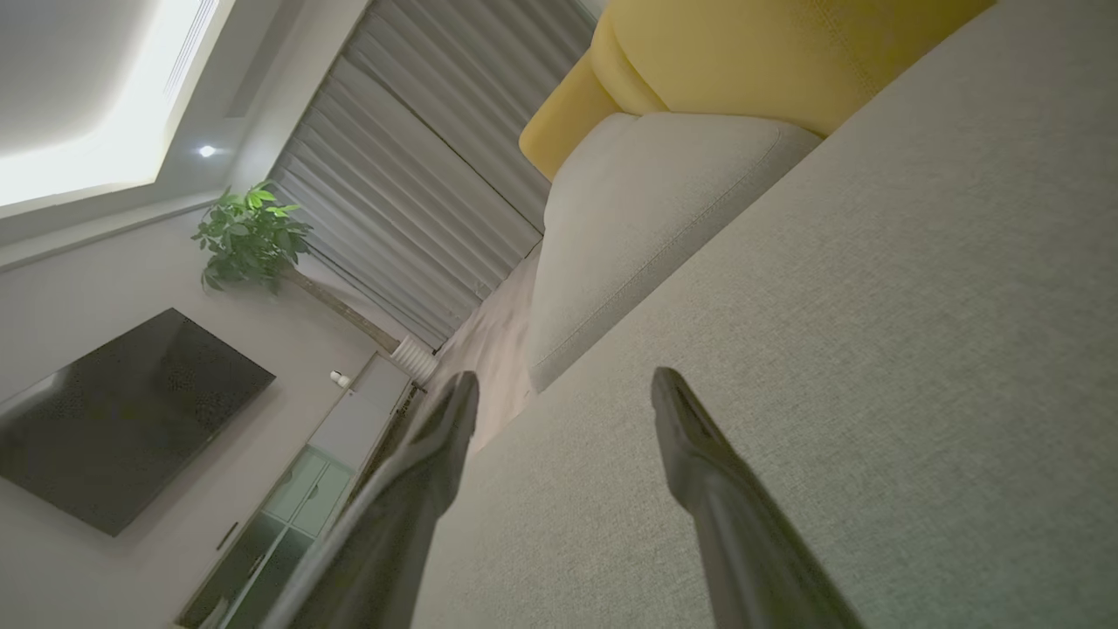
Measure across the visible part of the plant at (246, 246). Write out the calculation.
Real size ≈ 75.0 cm
Opposite edges: (215, 289), (276, 205)
Apparent size = √((276 - 215)² + (289 - 205)²) = 104 px
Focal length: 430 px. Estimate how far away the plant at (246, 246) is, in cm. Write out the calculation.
Depth = focal length × real size / apparent size = 430 × 75.0 / 104 = 310.1 cm
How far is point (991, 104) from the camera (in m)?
0.242
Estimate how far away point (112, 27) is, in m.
1.873
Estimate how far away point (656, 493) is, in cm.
24.6
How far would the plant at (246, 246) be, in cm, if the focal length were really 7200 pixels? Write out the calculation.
Depth = focal length × real size / apparent size = 7200 × 75.0 / 104 = 5192.3 cm
